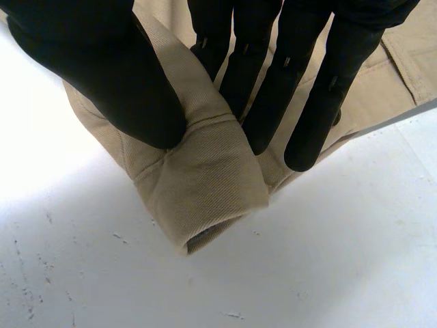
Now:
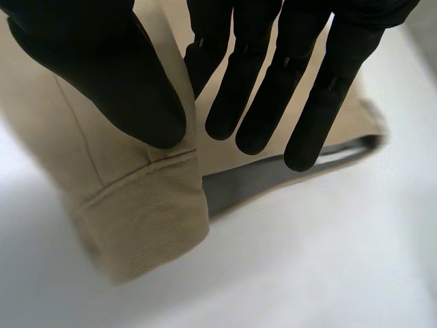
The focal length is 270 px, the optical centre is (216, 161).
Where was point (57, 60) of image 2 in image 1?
on the gripper
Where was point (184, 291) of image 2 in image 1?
[294, 235]
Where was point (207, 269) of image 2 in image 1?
[316, 209]
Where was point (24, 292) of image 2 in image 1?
[123, 243]
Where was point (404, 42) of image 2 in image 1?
out of view
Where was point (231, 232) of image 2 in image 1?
[335, 166]
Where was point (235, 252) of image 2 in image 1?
[345, 188]
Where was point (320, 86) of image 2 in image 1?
on the gripper
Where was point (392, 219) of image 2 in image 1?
out of view
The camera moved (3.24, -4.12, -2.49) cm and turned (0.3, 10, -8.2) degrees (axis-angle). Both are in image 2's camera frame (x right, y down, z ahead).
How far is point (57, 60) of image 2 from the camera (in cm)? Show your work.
Match in image 1: it moves with the camera, so can't triangulate
Depth by eye ≈ 5.6 cm
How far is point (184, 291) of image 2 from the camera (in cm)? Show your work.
Match in image 1: (294, 235)
Lens distortion: small
Corrected for the turn = (294, 235) rotated by (-0.3, -10, 8.2) degrees = (234, 241)
Disparity in x = 234 − 184 = 50 px
Pixels from centre = 234 − 216 = 18 px
Depth = (focal length × move right − pixels from centre × move ahead) / disparity = (270 × 3.24 − 18 × (-2.49)) / 50 = (874.8 − (-44.82)) / 50 = 919.62 / 50 = 18.4 cm
